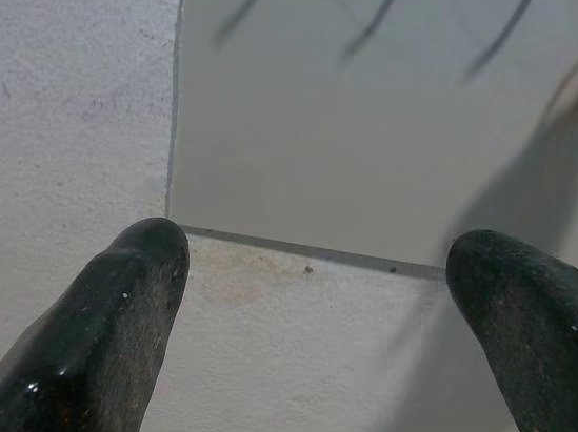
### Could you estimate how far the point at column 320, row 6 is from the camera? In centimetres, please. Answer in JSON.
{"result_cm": 20.8}

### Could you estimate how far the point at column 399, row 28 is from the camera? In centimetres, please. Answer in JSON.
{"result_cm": 20.9}

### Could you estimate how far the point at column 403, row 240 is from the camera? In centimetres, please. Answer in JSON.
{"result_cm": 25.7}

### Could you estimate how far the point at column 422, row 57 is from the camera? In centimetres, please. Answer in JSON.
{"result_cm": 21.4}

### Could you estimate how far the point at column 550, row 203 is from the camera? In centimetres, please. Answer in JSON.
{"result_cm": 24.1}

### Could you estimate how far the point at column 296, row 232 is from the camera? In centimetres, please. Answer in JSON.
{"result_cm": 26.0}

